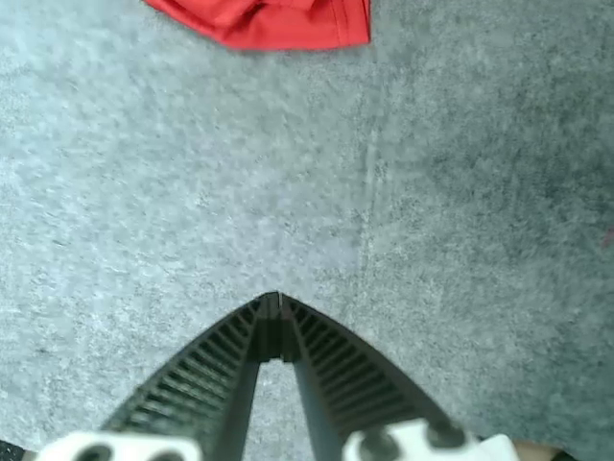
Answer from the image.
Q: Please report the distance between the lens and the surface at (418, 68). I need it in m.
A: I'd say 0.243 meters.
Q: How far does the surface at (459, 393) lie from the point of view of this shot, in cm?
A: Around 24.1 centimeters.
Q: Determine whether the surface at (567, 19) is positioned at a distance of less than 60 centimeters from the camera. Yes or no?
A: Yes.
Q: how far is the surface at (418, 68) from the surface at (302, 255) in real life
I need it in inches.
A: They're about 5.0 inches apart.
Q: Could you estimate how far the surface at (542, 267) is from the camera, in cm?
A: Maybe 23.1 centimeters.
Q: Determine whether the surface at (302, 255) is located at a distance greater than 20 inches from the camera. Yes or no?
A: No.
